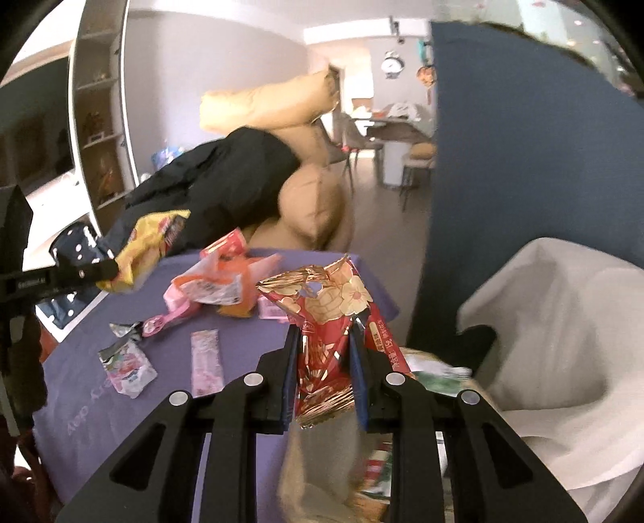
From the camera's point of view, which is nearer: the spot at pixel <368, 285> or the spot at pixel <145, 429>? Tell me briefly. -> That would be the spot at pixel <145, 429>.
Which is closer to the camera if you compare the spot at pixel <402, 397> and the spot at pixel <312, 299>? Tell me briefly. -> The spot at pixel <402, 397> is closer.
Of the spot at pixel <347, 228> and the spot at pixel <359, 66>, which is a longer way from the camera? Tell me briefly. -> That would be the spot at pixel <359, 66>.
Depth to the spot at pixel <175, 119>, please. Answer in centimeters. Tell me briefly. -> Somewhere near 171.4 centimetres.
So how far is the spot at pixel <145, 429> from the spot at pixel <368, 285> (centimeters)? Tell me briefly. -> It's about 42.8 centimetres.
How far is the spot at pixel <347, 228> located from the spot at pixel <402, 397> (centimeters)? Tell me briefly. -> Straight line: 55.5 centimetres.
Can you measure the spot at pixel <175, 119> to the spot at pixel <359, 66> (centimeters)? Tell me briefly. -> Around 371.5 centimetres, point to point.
